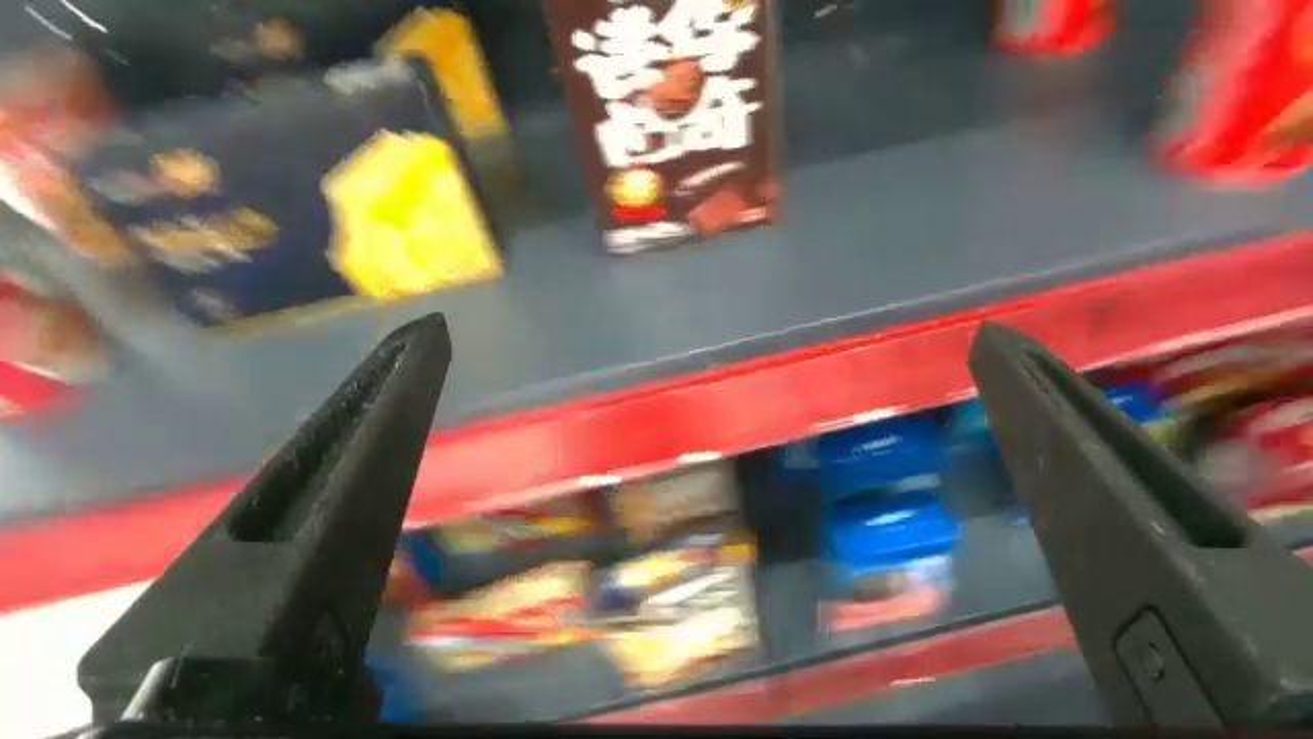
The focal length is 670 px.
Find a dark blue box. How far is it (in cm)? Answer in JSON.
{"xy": [288, 216], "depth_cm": 30.5}
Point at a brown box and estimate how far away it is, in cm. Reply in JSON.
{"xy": [667, 113], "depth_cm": 29.2}
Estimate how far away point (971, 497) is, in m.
0.67
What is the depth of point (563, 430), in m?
0.28
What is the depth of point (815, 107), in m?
0.41
